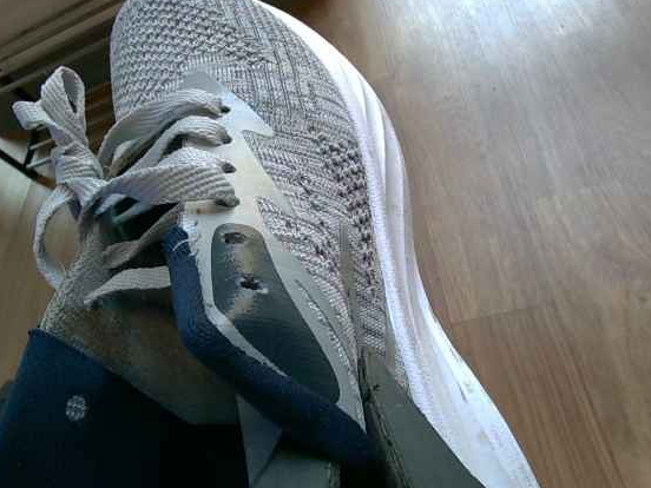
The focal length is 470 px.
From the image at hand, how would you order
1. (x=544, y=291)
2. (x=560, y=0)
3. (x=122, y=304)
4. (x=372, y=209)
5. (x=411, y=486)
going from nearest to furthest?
1. (x=411, y=486)
2. (x=122, y=304)
3. (x=372, y=209)
4. (x=544, y=291)
5. (x=560, y=0)

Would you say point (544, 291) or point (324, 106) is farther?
point (544, 291)

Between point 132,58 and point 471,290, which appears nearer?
point 132,58

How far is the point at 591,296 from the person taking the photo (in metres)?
0.518

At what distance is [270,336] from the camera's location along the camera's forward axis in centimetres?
7.1

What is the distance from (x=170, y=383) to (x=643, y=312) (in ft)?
1.759

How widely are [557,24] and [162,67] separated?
29.04 inches

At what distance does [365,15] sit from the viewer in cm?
82.8

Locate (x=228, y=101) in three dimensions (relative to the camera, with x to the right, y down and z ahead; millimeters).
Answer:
(-28, -41, 135)

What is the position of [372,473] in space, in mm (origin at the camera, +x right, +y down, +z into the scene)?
(7, 34, 68)

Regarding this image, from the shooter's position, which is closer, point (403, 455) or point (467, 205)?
point (403, 455)

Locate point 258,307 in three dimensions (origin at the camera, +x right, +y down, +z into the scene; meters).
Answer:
(-0.010, 0.010, 0.073)

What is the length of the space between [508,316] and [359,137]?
1.459ft

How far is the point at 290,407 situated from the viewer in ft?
0.220

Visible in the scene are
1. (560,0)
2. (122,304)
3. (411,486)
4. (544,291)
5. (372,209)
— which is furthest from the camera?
(560,0)

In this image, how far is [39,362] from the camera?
3.85 inches

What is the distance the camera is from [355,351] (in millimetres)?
86

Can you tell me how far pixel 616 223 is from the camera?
0.545 metres

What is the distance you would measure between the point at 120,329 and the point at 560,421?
0.492 meters

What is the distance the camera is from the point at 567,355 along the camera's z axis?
0.498 metres

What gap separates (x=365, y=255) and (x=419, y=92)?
2.213 feet

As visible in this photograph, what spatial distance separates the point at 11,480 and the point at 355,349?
0.077 m

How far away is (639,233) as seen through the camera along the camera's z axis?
53.2 centimetres
